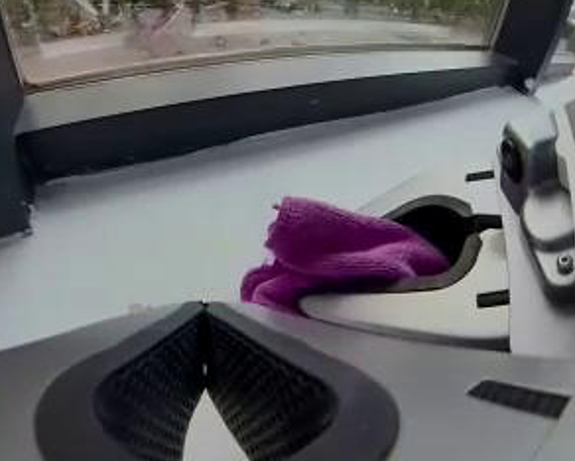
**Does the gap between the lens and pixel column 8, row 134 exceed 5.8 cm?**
Yes.

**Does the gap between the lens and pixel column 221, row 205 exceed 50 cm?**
No.

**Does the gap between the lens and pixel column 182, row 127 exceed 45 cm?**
No.

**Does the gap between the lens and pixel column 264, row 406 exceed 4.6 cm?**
Yes.

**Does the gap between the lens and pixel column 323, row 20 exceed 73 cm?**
No.

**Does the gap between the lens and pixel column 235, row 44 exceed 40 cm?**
No.

